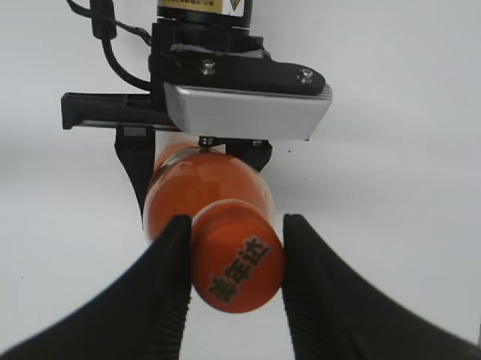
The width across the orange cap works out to 1.1 in.
